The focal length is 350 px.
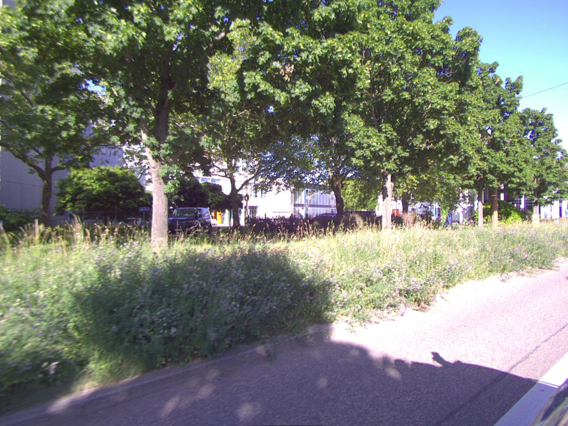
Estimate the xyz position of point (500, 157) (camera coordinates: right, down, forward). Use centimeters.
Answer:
(1416, -353, 2275)

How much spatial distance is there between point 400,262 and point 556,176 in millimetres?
32857

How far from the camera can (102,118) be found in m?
11.0

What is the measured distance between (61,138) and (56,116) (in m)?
1.31

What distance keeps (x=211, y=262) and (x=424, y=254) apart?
4141mm

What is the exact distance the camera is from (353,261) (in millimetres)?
6716

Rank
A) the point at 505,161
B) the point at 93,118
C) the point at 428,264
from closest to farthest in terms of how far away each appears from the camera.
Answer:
the point at 428,264, the point at 93,118, the point at 505,161

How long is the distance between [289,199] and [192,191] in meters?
35.4

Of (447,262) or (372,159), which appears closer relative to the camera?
(447,262)

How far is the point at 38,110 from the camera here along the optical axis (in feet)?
34.0

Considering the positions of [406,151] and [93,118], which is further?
[406,151]

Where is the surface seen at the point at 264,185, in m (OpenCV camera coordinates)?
(-1.83, -2.53, 33.72)

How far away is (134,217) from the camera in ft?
64.7

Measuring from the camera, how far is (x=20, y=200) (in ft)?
102

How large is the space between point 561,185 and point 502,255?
104 ft

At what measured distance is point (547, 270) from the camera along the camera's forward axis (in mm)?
8043

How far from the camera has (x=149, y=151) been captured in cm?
1057

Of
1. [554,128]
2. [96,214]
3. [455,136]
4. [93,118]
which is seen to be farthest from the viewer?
[554,128]

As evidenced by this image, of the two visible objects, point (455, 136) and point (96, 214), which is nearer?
point (455, 136)

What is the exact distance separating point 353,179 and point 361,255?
33.4 metres

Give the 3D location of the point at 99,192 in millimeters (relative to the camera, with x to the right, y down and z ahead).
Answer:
(-14665, -1575, 28389)

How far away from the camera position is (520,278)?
25.6 ft

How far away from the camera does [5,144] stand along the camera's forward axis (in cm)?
1529
